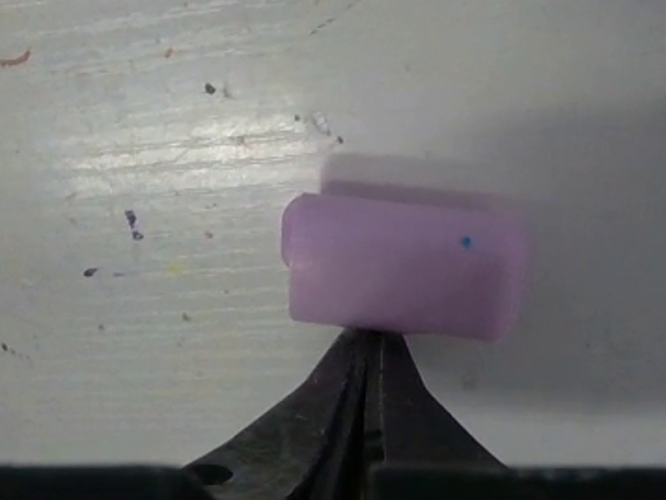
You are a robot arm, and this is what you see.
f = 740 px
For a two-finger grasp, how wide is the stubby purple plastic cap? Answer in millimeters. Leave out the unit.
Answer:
25
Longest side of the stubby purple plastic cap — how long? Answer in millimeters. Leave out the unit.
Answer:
46
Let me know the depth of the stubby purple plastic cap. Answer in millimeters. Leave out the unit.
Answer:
135
